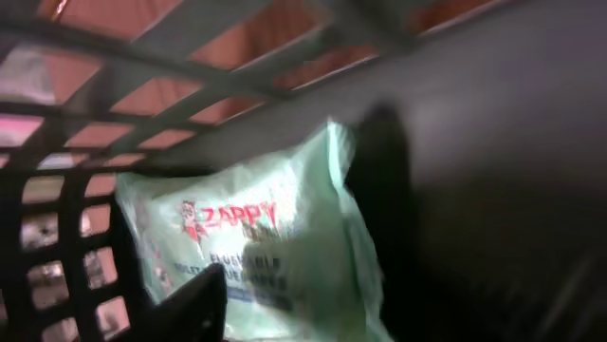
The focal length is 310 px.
- Of point (75, 194) and point (260, 124), which lies nearer to the camera?
- point (260, 124)
- Length of the straight line joining point (138, 26) and point (82, 315)? A rough figure will do. Say it as you would aloud.
- eighteen centimetres
- how far away is point (138, 26) from the camera in this shot
A rough figure will do. Say it as you would aloud.
- twenty centimetres
- I'd like the distance from the camera to point (384, 288). A rough figure will do. Say it as you would aloud.
- ten centimetres
